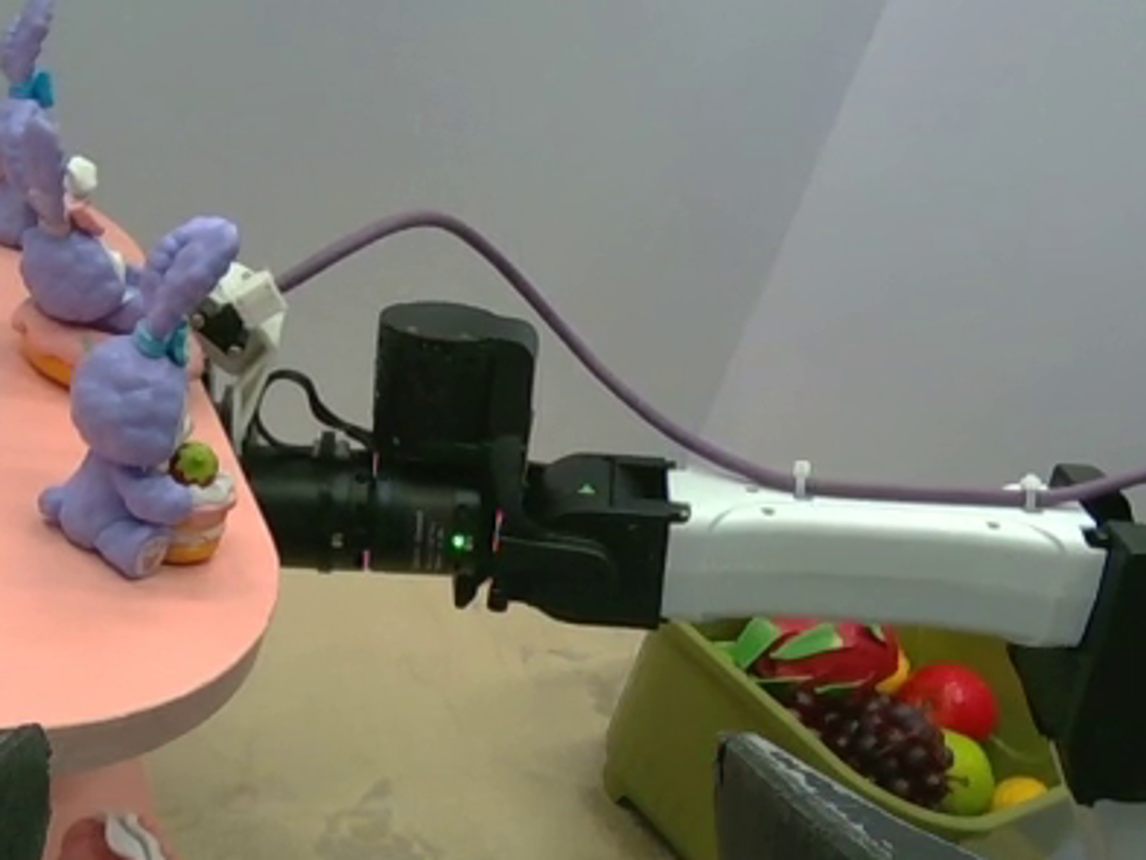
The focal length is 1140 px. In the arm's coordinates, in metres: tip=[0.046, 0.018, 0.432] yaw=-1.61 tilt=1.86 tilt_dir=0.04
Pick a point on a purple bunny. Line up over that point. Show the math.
Purple bunny: at (118, 508)
Going straight down, the gripper lands: below the picture
Offset right in the picture ≈ -0.058 m
Offset up in the picture ≈ 0.142 m
Picture right, in the arm's axes = (cos(yaw), sin(yaw)) = (cos(-1.61), sin(-1.61)) = (-0.039, -0.999)
Picture up, in the arm's axes = (-sin(yaw), cos(yaw)) = (0.999, -0.039)
Move = offset right × picture right + offset up × picture up = -0.058 × (-0.039, -0.999) + 0.142 × (0.999, -0.039) = (0.144, 0.052) m
New position = tip + move = (0.046, 0.018) + (0.144, 0.052) = (0.190, 0.070) m
Length of the move = √(0.144² + 0.052²) = 0.153 m
Lined up already (within 0.02 m)? 0.153 ≥ 0.02, so no
